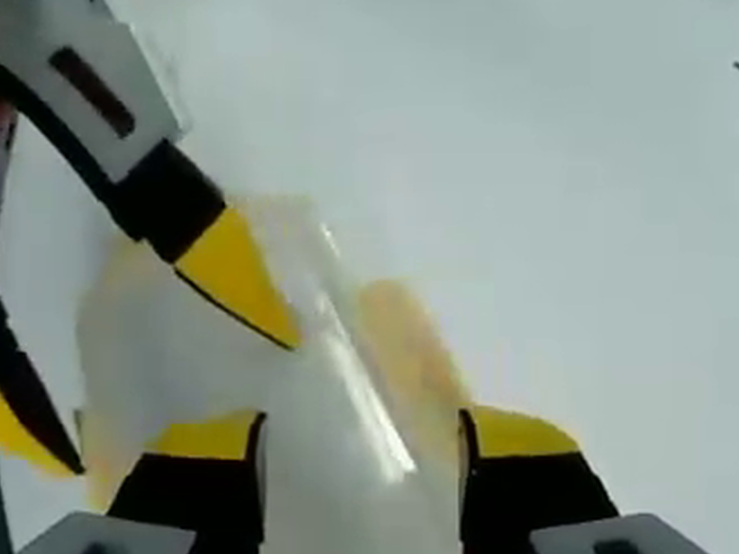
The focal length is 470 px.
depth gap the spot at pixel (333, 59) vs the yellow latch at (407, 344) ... 96 mm
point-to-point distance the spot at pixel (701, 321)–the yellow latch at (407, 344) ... 153 mm
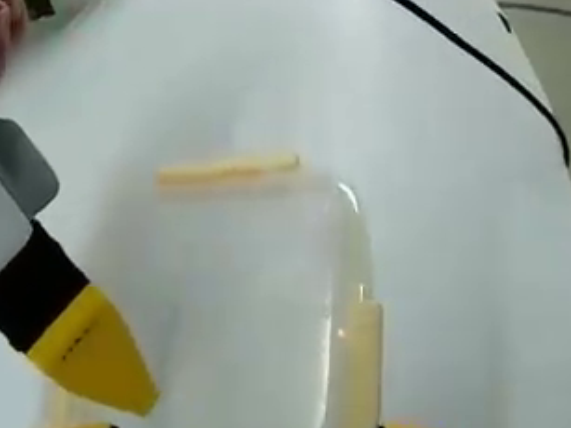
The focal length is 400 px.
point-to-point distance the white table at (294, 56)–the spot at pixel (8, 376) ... 328 mm
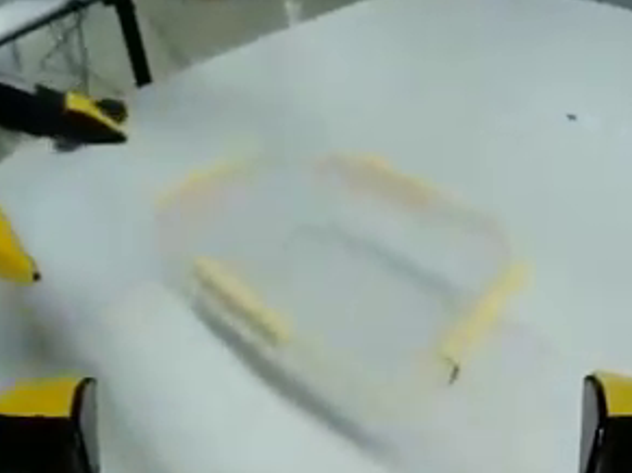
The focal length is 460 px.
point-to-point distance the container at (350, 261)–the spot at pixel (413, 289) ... 47 mm
